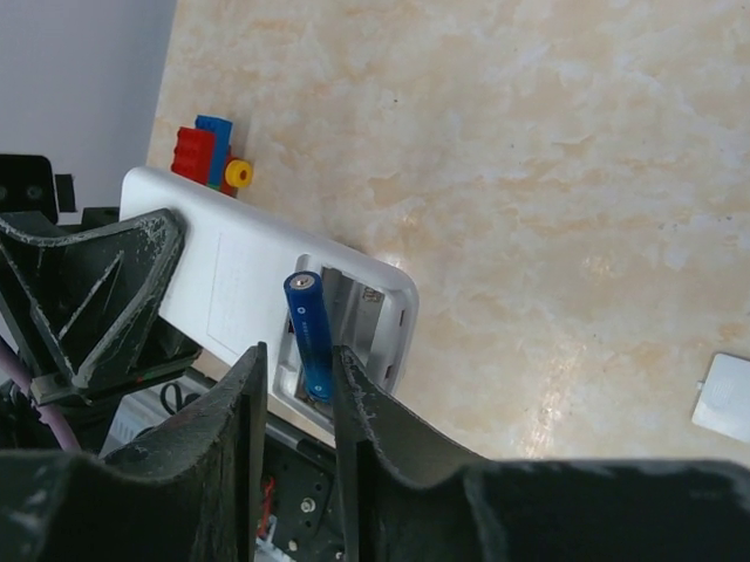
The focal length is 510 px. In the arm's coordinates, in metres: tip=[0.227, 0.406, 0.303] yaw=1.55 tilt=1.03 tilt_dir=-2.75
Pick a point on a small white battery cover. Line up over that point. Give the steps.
Small white battery cover: at (740, 397)
Going straight down, the gripper lands at: (299, 354)
Gap right in the image ~ 0.135 m
Gap up in the image ~ -0.042 m
Image right, in the arm's axes = (cos(yaw), sin(yaw)) = (cos(1.55), sin(1.55)) = (0.021, 1.000)
Image up, in the arm's axes = (-sin(yaw), cos(yaw)) = (-1.000, 0.021)
Move = gap right * image right + gap up * image up = 0.135 * (0.021, 1.000) + (-0.042) * (-1.000, 0.021) = (0.045, 0.134) m
New position = tip + move = (0.227, 0.406) + (0.045, 0.134) = (0.272, 0.540) m
Length of the move = sqrt(0.045**2 + 0.134**2) = 0.141 m
Lined up before the move (within 0.02 m)? 0.141 >= 0.02, so no
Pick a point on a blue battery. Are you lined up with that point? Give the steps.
Blue battery: at (311, 334)
Going straight down, the gripper lands at: (299, 354)
Gap right in the image ~ 0.009 m
Gap up in the image ~ 0.006 m
Image right, in the arm's axes = (cos(yaw), sin(yaw)) = (cos(1.55), sin(1.55)) = (0.021, 1.000)
Image up, in the arm's axes = (-sin(yaw), cos(yaw)) = (-1.000, 0.021)
Move = gap right * image right + gap up * image up = 0.009 * (0.021, 1.000) + 0.006 * (-1.000, 0.021) = (-0.006, 0.009) m
New position = tip + move = (0.227, 0.406) + (-0.006, 0.009) = (0.221, 0.415) m
Length of the move = sqrt((-0.006)**2 + 0.009**2) = 0.011 m
Lined up (within 0.02 m)? 0.011 < 0.02, so yes
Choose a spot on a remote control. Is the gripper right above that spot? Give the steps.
Remote control: at (226, 264)
Going straight down, the gripper lands at: (299, 354)
Gap right in the image ~ -0.030 m
Gap up in the image ~ 0.027 m
Image right, in the arm's axes = (cos(yaw), sin(yaw)) = (cos(1.55), sin(1.55)) = (0.021, 1.000)
Image up, in the arm's axes = (-sin(yaw), cos(yaw)) = (-1.000, 0.021)
Move = gap right * image right + gap up * image up = -0.030 * (0.021, 1.000) + 0.027 * (-1.000, 0.021) = (-0.028, -0.029) m
New position = tip + move = (0.227, 0.406) + (-0.028, -0.029) = (0.199, 0.377) m
Length of the move = sqrt((-0.028)**2 + (-0.029)**2) = 0.040 m
Lined up (within 0.02 m)? 0.040 >= 0.02, so no
